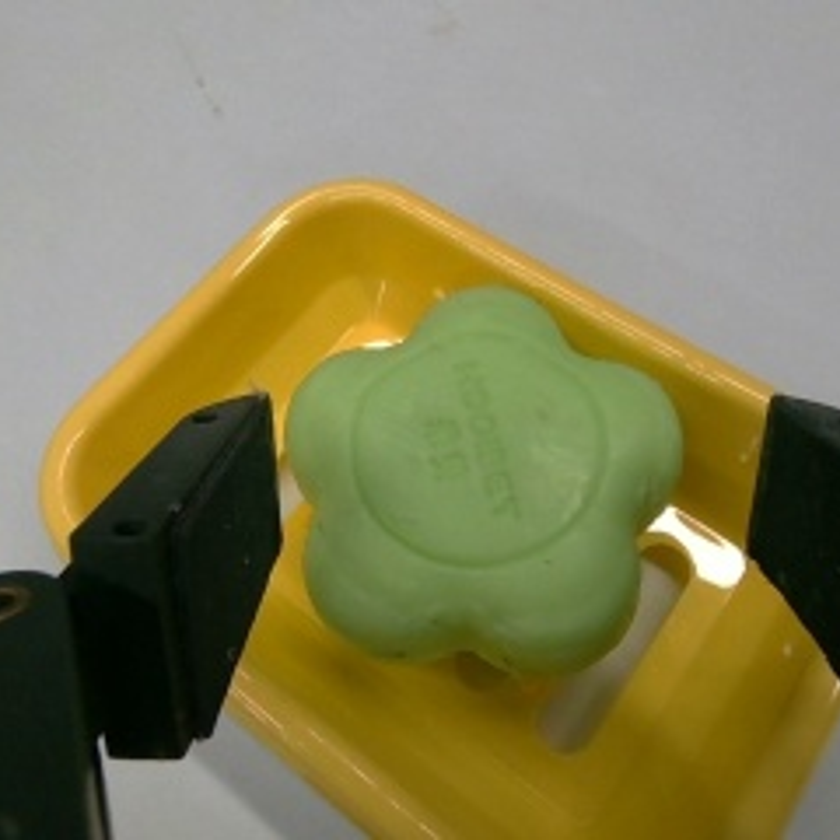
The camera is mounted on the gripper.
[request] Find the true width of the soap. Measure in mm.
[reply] 59mm
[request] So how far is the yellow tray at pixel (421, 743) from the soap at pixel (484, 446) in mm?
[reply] 53mm
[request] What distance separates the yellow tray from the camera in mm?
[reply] 127mm
